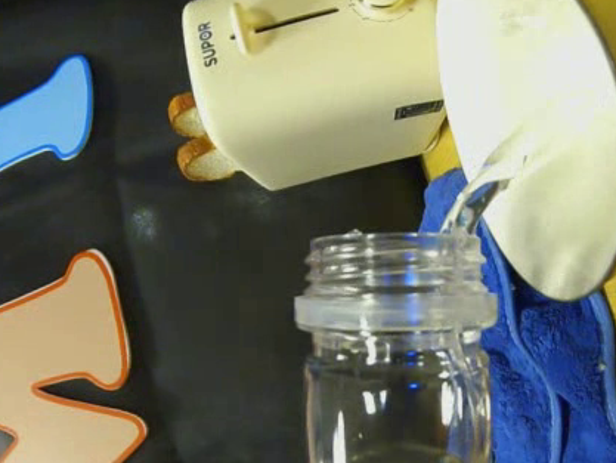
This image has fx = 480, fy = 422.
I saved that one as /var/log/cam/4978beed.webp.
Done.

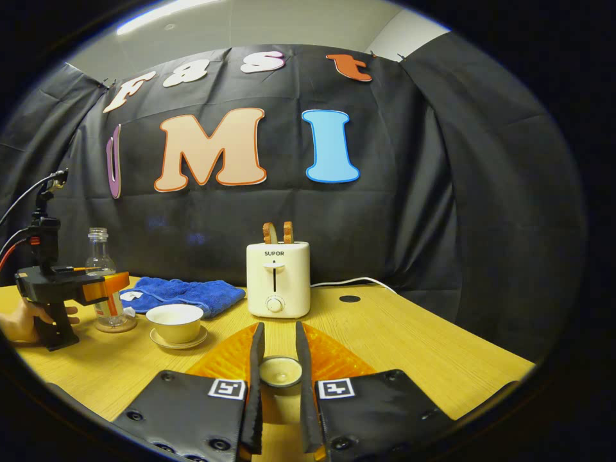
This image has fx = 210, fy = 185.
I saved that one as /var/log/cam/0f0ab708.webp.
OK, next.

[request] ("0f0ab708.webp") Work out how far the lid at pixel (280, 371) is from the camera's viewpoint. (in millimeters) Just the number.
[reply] 95
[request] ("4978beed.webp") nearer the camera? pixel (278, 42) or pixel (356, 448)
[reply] pixel (356, 448)
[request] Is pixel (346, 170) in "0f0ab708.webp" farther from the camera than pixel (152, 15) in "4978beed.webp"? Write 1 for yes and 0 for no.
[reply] 1
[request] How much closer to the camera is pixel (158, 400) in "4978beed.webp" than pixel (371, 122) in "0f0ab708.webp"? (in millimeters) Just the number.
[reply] 196
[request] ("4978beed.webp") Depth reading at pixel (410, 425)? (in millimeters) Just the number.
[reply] 78
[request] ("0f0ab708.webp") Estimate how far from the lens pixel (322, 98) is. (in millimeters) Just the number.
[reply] 603
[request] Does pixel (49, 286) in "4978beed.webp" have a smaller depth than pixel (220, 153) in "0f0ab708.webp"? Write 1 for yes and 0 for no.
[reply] 1
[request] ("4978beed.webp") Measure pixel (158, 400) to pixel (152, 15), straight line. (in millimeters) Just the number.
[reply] 450
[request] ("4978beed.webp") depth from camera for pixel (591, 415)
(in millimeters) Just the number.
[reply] 166
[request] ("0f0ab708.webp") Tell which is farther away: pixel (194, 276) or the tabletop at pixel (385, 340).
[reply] pixel (194, 276)
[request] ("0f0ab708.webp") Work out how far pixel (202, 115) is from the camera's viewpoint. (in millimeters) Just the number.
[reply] 544
